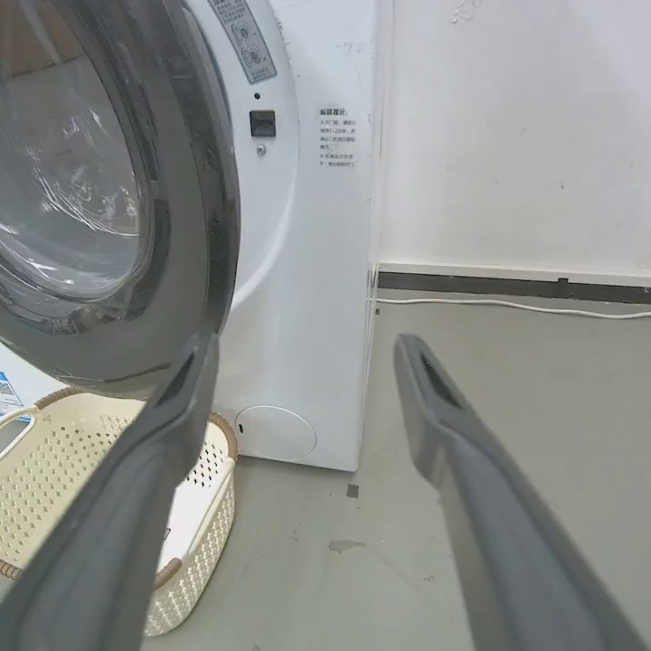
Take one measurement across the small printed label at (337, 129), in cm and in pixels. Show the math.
True span ≈ 4.6 cm
Edge pixels: (337, 108), (337, 166)
Span in the image = 166 − 108 = 58 px
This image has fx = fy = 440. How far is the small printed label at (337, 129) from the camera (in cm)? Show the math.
Distance from the camera = focal length × true span ÷ span in the image = 440 × 4.6 ÷ 58 = 34.9 cm
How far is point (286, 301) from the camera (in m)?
0.474
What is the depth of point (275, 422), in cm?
58.9
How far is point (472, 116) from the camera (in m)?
0.823
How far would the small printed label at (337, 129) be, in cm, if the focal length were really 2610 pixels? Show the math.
Distance from the camera = focal length × true span ÷ span in the image = 2610 × 4.6 ÷ 58 = 207.0 cm
